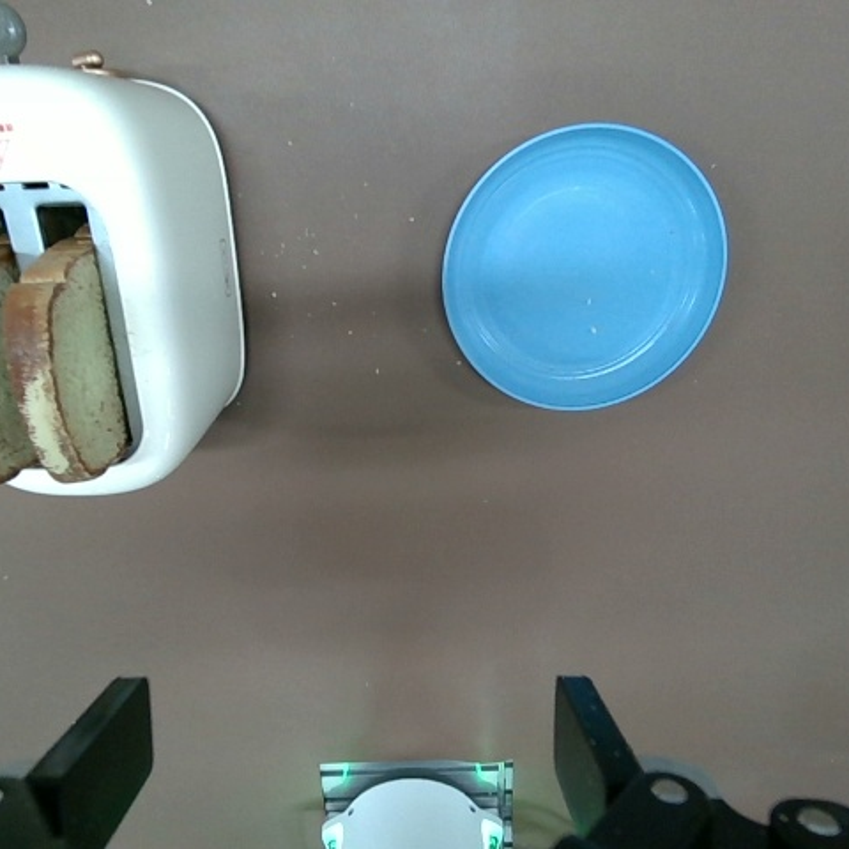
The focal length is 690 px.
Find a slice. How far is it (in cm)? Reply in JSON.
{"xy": [57, 328], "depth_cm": 29.7}
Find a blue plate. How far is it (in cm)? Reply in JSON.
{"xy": [588, 255], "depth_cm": 49.2}
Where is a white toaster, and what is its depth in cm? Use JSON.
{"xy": [25, 151], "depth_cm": 31.9}
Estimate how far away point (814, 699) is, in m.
0.66
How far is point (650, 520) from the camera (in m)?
0.58
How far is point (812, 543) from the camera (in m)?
0.59
